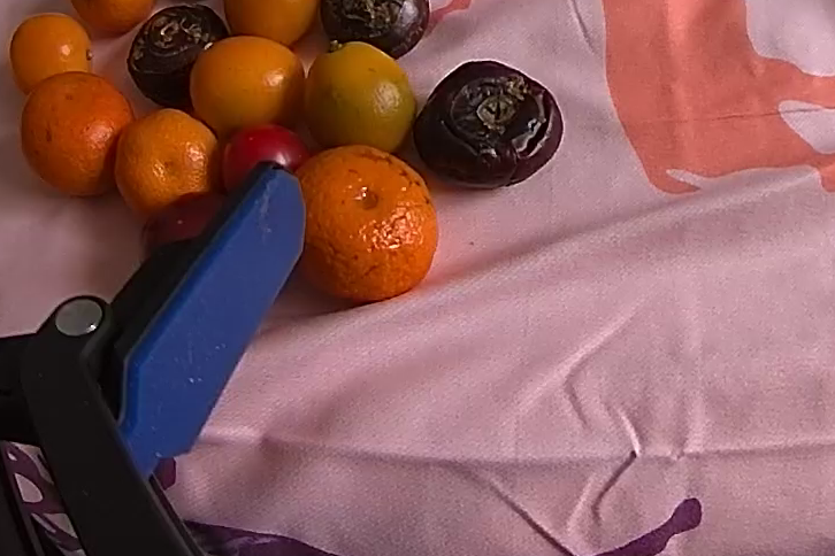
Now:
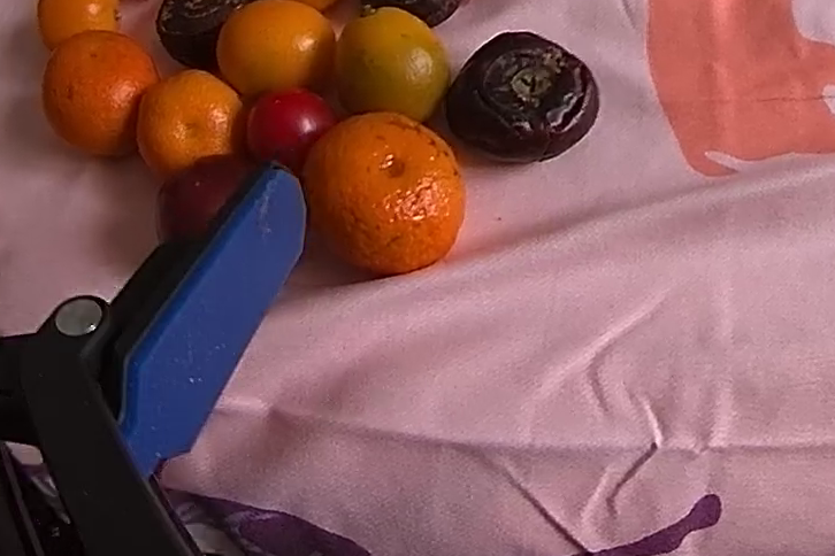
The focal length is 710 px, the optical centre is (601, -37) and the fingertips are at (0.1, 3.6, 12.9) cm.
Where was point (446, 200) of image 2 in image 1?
[419, 229]
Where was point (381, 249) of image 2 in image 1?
[359, 279]
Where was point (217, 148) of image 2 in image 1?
[195, 186]
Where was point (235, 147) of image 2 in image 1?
[211, 184]
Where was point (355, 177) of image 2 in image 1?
[331, 210]
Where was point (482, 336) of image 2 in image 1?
[460, 357]
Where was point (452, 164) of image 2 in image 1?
[424, 193]
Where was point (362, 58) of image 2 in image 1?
[331, 92]
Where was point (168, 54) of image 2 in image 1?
[141, 93]
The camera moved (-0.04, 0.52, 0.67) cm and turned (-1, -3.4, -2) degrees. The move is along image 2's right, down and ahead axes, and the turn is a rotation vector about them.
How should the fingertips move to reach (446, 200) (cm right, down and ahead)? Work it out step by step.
In image 1: (419, 229)
Lens distortion: too large to triangulate
Depth ≈ 17.3 cm
Right of the camera ≈ -4.0 cm
Down from the camera ≈ 6.1 cm
From the fingertips = (right, down, depth) - fingertips = (-4.0, 6.1, 17.3) - (0.1, 3.6, 12.9) = (-4.1, 2.5, 4.4) cm
Between the fingers? no
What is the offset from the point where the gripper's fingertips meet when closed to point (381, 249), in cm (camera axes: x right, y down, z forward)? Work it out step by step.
In image 1: (359, 279)
Lens distortion: too large to triangulate
Depth ≈ 16.3 cm
Right of the camera ≈ -5.6 cm
Down from the camera ≈ 7.3 cm
From the fingertips = (right, down, depth) - fingertips = (-5.6, 7.3, 16.3) - (0.1, 3.6, 12.9) = (-5.7, 3.7, 3.4) cm
Between the fingers? no
